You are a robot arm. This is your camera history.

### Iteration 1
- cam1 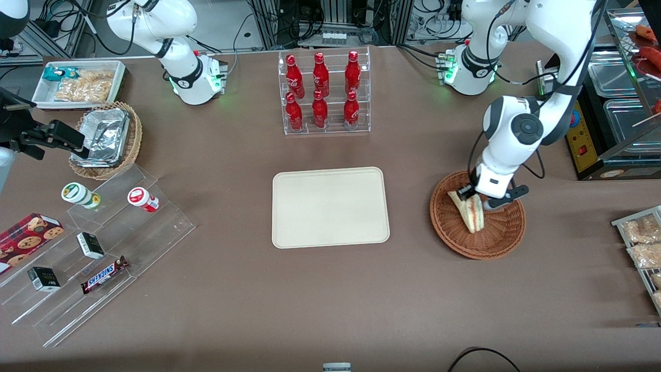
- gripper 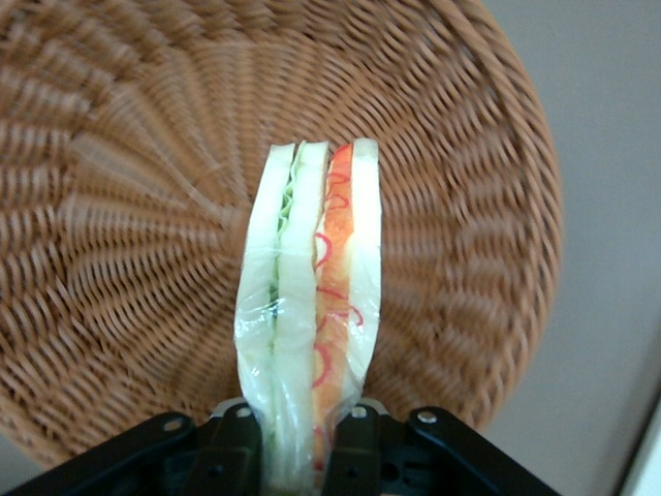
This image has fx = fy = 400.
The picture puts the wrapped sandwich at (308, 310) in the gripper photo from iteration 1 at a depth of 12.6 centimetres.

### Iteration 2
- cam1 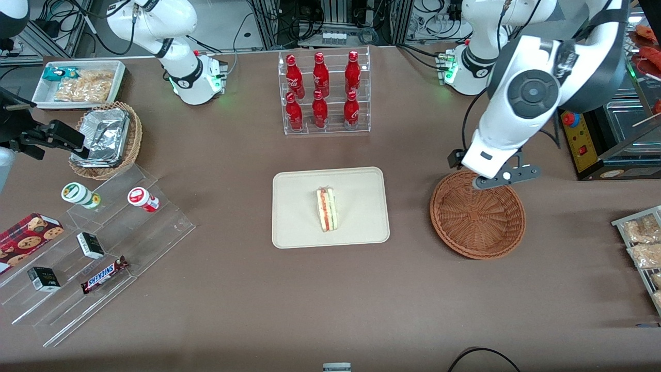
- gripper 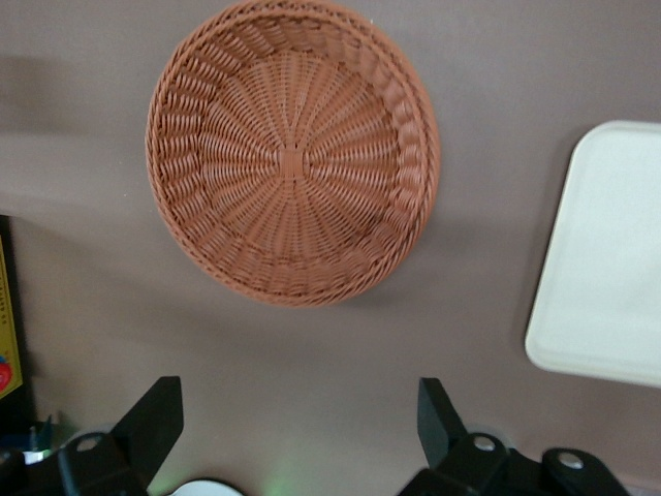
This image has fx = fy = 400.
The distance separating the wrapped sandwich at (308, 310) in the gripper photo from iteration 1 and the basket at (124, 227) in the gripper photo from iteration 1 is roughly 14.2 centimetres.
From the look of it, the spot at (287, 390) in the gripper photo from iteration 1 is 11.8 centimetres from the camera.
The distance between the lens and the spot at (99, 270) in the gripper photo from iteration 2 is 52.2 centimetres.
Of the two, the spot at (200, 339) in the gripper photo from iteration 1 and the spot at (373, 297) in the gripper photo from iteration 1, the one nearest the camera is the spot at (373, 297) in the gripper photo from iteration 1.
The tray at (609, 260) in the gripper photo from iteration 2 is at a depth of 41.3 centimetres.
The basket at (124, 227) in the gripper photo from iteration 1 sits 21.7 centimetres from the camera.
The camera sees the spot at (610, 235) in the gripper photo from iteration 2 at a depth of 40.6 centimetres.
